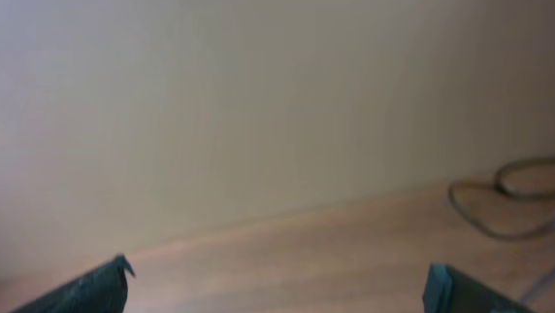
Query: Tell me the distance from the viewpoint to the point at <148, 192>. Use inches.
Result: The camera is 27.3 in from the point at <148, 192>.
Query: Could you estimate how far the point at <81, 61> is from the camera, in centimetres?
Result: The camera is 57.8 cm from the point at <81, 61>.
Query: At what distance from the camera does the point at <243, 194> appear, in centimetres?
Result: About 67.4 cm from the camera.
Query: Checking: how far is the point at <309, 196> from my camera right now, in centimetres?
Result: It's roughly 66.3 cm from the lens.
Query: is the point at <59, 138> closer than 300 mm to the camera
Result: Nope.
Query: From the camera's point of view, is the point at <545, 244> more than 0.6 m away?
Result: Nope.
